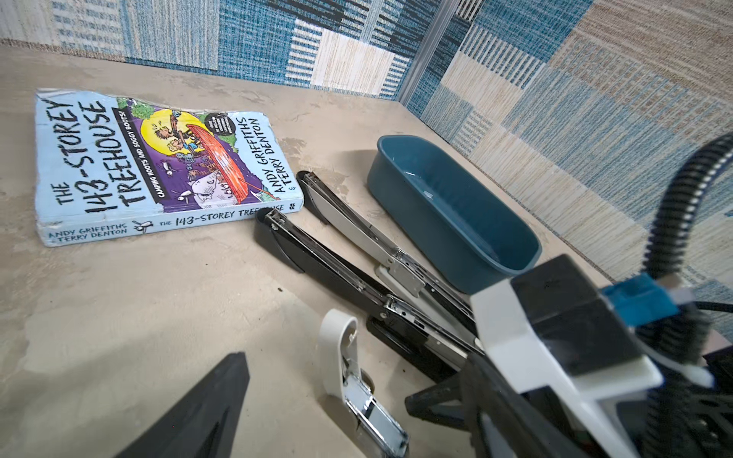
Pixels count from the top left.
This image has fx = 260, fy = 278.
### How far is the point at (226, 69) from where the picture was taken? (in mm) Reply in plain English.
The camera depth at the point at (226, 69) is 485 mm.

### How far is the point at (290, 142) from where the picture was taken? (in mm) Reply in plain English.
The camera depth at the point at (290, 142) is 390 mm.

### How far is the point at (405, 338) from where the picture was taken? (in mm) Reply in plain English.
The camera depth at the point at (405, 338) is 229 mm.

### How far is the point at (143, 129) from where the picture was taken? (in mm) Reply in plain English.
The camera depth at the point at (143, 129) is 243 mm.

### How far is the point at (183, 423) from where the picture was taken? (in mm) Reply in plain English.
The camera depth at the point at (183, 423) is 63 mm.

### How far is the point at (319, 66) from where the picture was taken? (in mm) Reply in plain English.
The camera depth at the point at (319, 66) is 602 mm.

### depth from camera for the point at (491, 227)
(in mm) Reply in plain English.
Looking through the camera, the point at (491, 227) is about 402 mm away.

